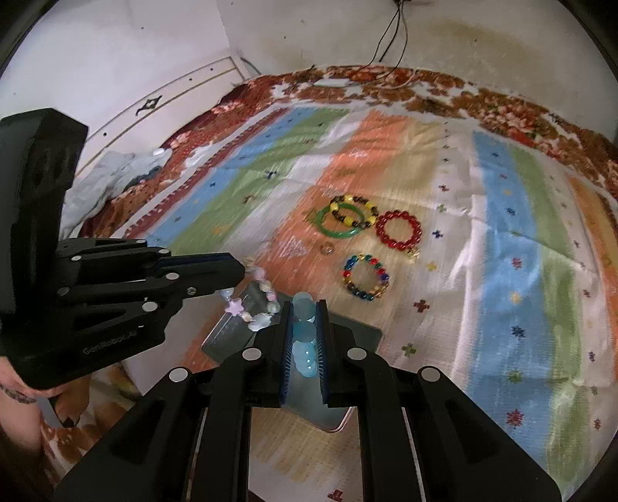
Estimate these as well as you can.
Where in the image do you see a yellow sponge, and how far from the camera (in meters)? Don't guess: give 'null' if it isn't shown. null
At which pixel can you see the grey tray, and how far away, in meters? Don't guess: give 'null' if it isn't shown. <361, 332>, 0.18 metres
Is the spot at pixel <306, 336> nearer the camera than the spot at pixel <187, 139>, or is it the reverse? spot at pixel <306, 336>
